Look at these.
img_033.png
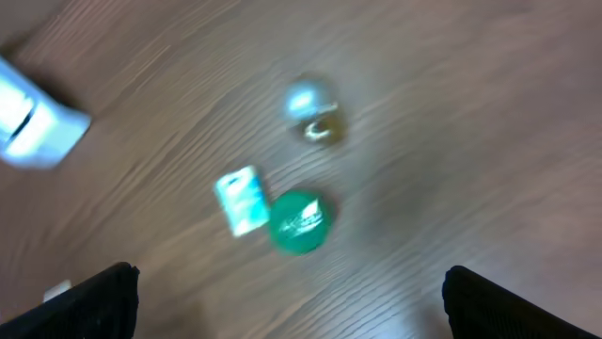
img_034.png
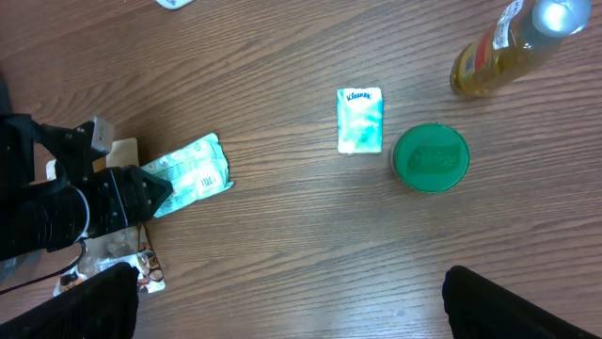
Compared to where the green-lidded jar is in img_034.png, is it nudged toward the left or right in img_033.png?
left

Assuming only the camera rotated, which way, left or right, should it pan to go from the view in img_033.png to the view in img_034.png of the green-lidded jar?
left

